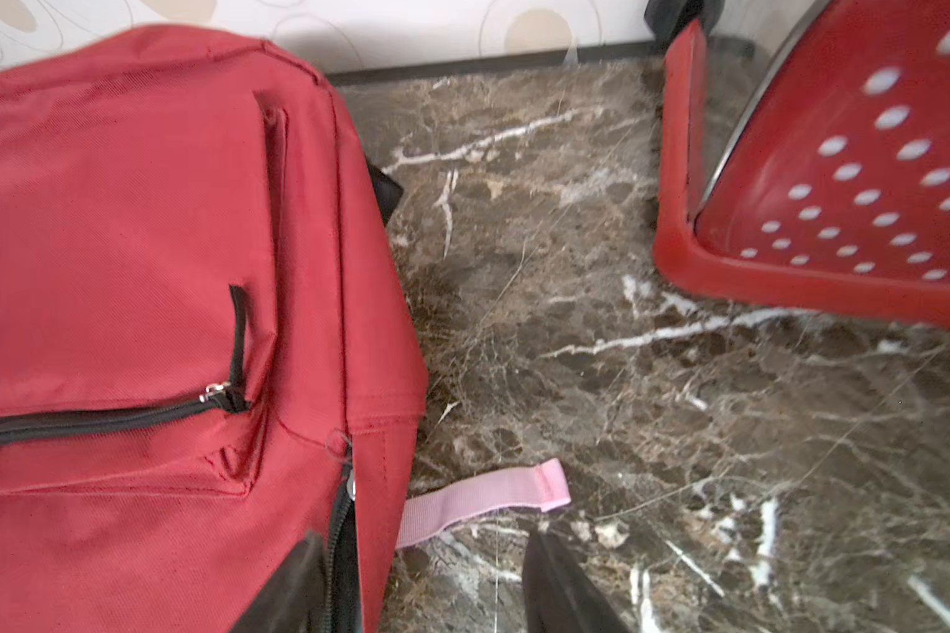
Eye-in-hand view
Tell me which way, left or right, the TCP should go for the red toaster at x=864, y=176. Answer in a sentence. Compared with the jaws, the red toaster at x=864, y=176 is off to the right.
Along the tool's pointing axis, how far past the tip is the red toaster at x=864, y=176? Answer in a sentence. The approach depth from the fingertips to the red toaster at x=864, y=176 is about 9.4 cm.
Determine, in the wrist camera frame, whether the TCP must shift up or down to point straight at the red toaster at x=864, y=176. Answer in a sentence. To face the red toaster at x=864, y=176 head-on, the arm should shift in its camera frame up.
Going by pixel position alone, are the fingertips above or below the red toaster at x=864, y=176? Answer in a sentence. The fingertips appear below the red toaster at x=864, y=176 in the picture.
